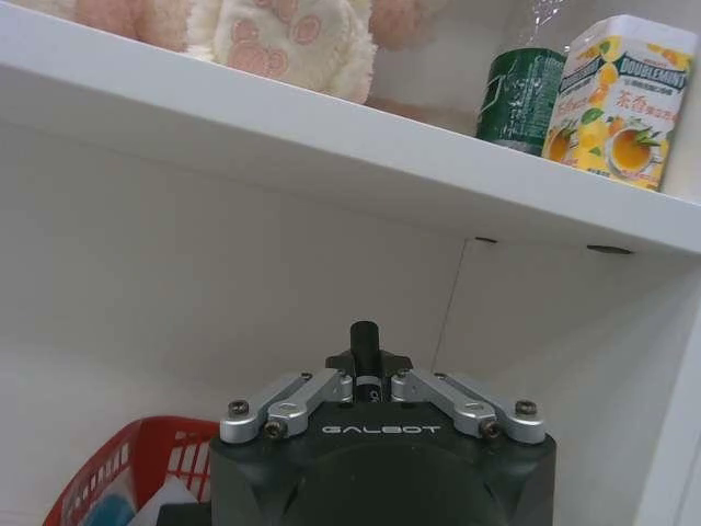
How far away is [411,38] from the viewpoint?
262mm

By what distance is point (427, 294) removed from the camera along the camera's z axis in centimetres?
39.7

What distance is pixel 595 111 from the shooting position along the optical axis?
0.617 feet

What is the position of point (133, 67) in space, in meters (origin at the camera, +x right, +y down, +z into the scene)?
(-0.065, -0.061, 0.131)

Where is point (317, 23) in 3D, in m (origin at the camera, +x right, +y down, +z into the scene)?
(-0.010, -0.086, 0.151)

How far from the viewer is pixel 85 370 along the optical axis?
36.7cm

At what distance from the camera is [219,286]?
37.4 cm

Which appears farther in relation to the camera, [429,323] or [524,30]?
[429,323]

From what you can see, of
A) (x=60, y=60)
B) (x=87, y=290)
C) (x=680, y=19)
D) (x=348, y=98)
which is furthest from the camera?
(x=87, y=290)

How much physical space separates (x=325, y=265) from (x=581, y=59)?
0.242 m

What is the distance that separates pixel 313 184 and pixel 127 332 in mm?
232

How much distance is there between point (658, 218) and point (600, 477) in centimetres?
11.7

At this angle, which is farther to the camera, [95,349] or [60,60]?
[95,349]

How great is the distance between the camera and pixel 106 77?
13.1cm

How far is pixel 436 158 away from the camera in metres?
0.146

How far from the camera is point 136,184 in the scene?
0.356 m

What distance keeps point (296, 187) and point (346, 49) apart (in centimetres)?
15.2

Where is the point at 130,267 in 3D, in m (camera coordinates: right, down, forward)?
(-0.182, 0.002, 0.363)

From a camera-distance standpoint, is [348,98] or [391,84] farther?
[391,84]

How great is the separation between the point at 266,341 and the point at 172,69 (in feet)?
0.928

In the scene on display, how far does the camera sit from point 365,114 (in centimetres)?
14.1

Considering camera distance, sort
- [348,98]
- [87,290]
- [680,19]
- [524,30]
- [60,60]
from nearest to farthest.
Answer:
[60,60] < [348,98] < [680,19] < [524,30] < [87,290]

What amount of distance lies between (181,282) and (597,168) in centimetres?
31.6
